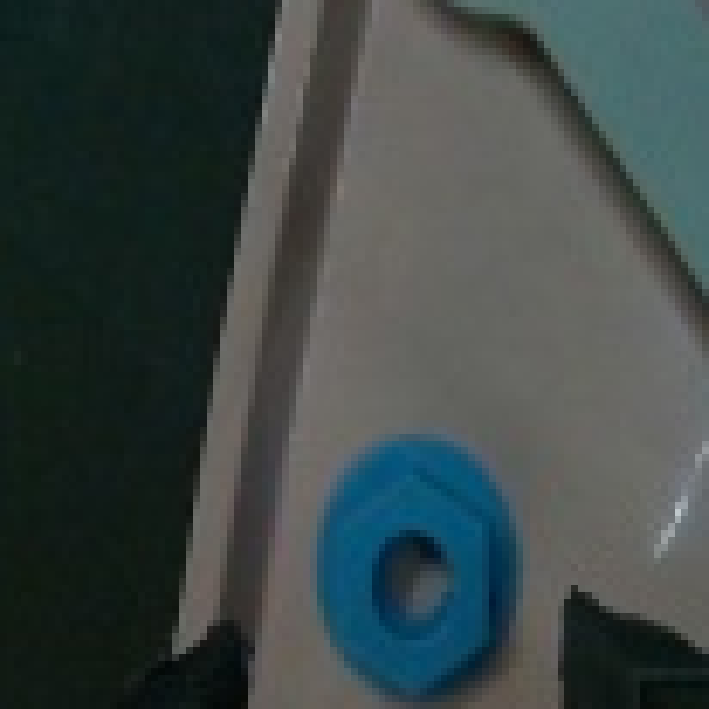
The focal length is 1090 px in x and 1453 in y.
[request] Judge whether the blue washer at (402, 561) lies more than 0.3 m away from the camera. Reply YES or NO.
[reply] NO.
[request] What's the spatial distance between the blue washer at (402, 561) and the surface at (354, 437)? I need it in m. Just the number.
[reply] 0.02
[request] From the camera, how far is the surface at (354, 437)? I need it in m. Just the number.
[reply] 0.19
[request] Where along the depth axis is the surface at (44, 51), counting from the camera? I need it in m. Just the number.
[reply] 0.20
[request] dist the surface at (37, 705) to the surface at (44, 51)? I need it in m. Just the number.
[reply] 0.09
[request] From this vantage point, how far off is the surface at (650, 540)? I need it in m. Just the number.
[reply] 0.19
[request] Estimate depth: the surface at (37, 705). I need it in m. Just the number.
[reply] 0.20
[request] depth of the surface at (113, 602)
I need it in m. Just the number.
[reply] 0.19
